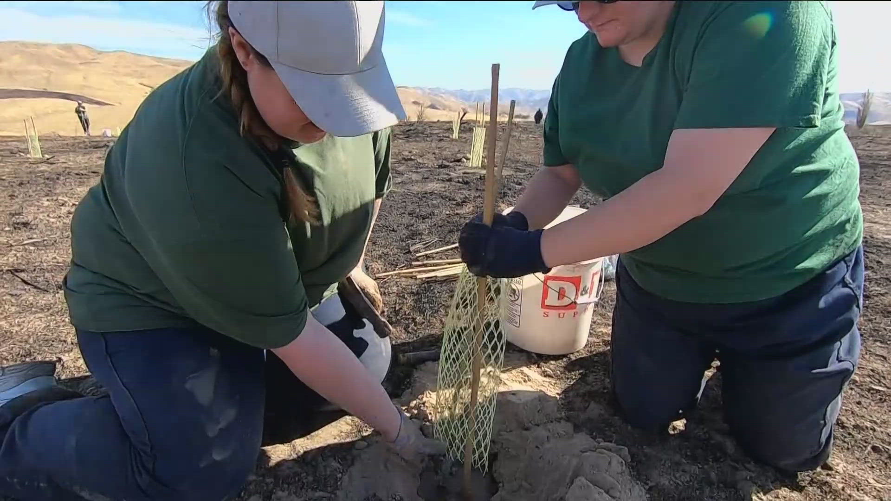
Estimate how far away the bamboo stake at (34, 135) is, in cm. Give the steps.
Endpoints: (27, 118), (37, 158)
Actual size ≈ 36.6 cm
Apparent size = sqrt((37 - 27)^2 + (158 - 118)^2) = 41 px
Focal length ≈ 610 px
Depth = focal length * actual size / apparent size = 610 * 36.6 / 41 = 544.5 cm
